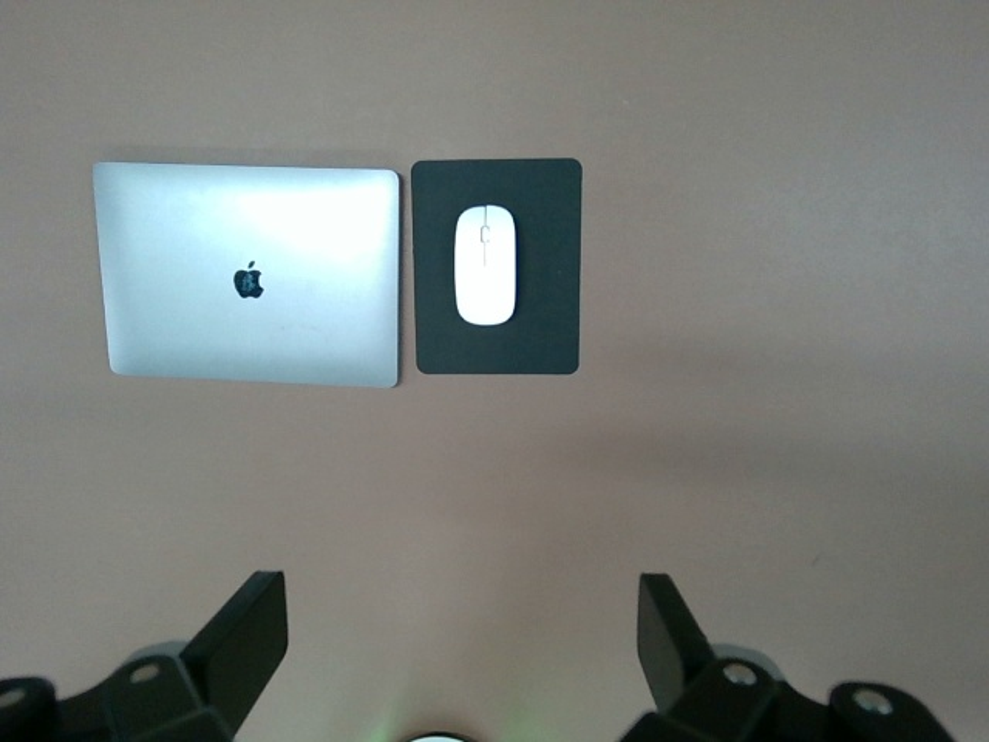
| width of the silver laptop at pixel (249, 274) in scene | 21.0 cm. |
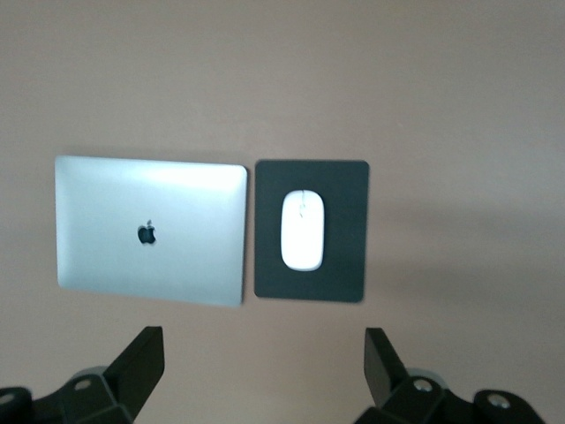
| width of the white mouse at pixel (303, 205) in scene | 6.1 cm. |
